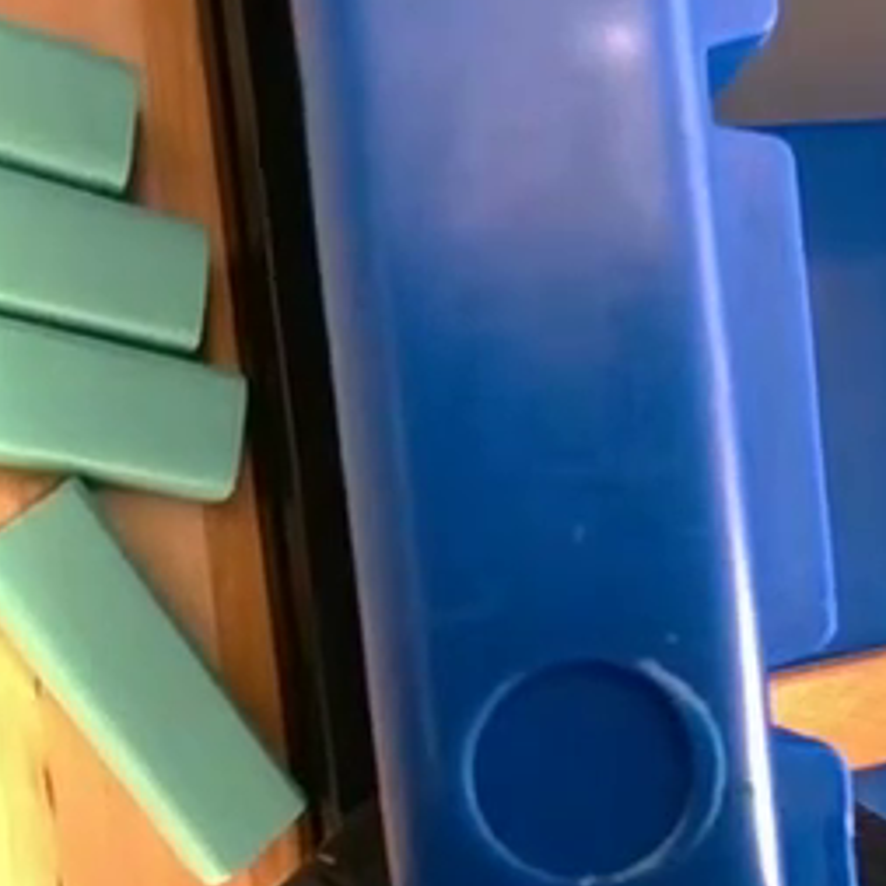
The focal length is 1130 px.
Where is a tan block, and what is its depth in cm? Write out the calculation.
Location: (873, 702)
Endpoints: (859, 655), (884, 764)
Size in the image = sqrt((884 - 859)^2 + (764 - 655)^2) = 112 px
Physical size ≈ 2.5 cm
Depth = focal length * physical size / size in the image = 1130 * 2.5 / 112 = 25.2 cm
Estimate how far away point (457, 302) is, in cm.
5.9
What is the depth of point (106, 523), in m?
0.185
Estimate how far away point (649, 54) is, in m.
0.060
